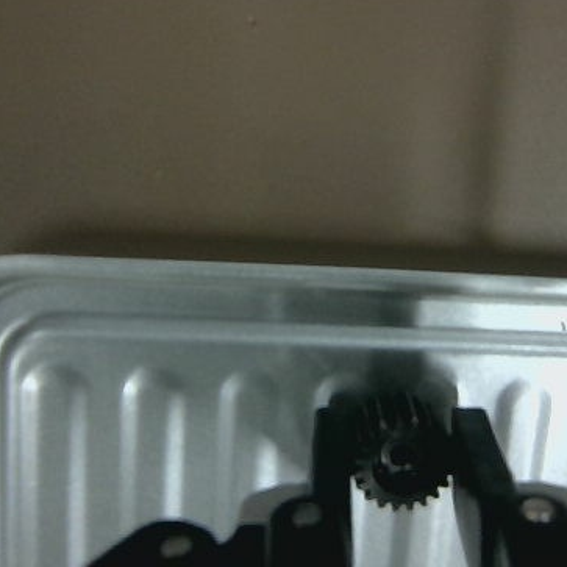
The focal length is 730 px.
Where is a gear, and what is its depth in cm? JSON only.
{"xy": [400, 472], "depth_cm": 13.7}
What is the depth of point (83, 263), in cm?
13.8
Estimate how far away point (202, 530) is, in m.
0.11
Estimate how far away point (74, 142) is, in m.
0.14
